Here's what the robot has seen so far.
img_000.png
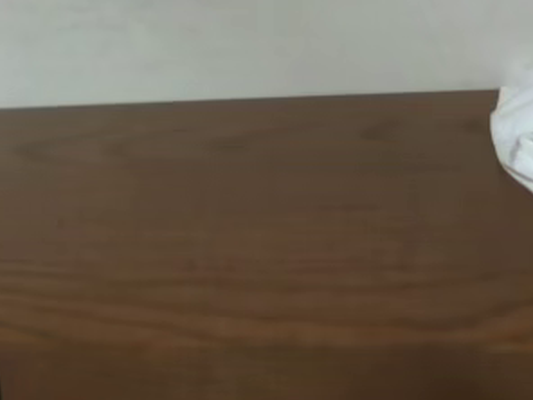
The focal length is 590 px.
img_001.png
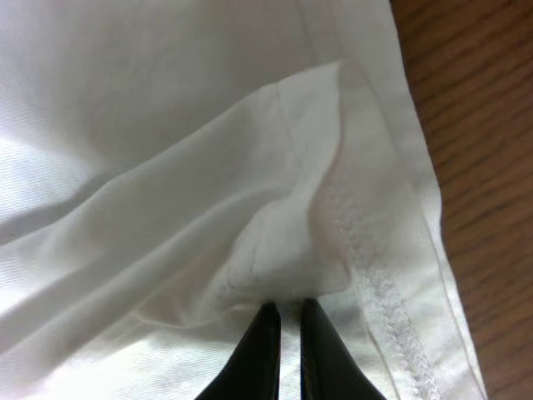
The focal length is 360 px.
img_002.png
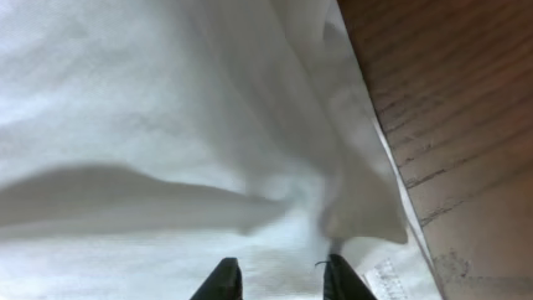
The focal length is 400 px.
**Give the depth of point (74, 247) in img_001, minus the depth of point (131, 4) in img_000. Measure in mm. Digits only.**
-485

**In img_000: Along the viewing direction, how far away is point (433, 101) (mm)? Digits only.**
569

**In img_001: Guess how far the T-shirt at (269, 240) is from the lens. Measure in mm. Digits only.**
89

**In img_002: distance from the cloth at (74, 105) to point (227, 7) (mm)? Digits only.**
62

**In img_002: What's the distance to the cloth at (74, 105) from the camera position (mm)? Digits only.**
137

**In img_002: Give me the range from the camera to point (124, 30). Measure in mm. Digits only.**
125

